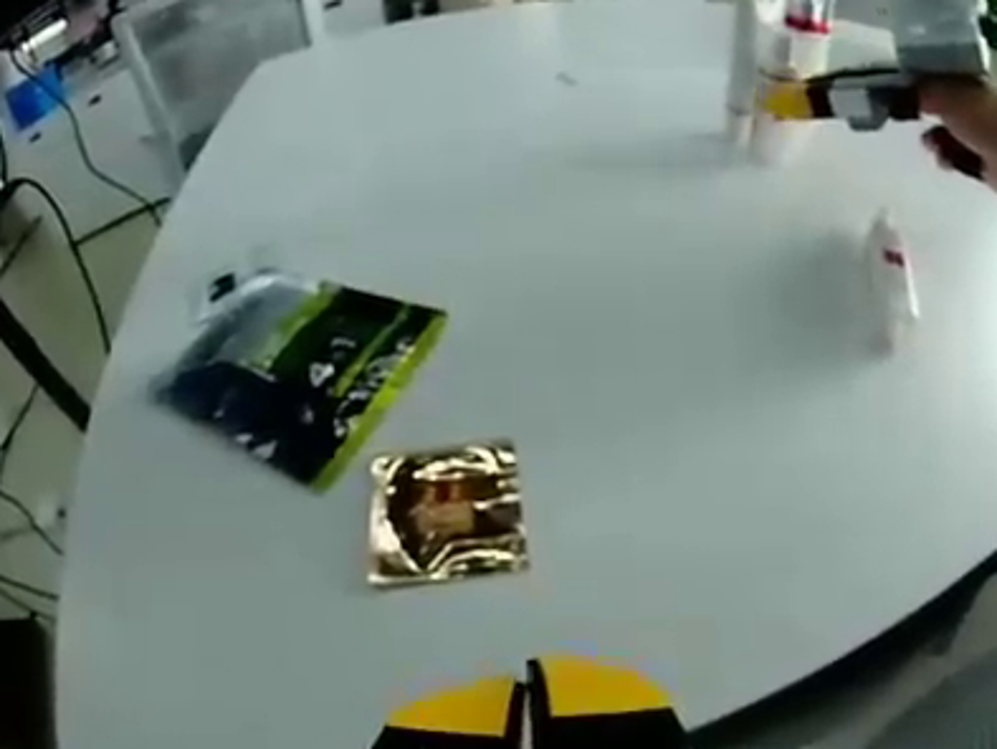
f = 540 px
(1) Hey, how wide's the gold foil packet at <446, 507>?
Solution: 6.3 cm
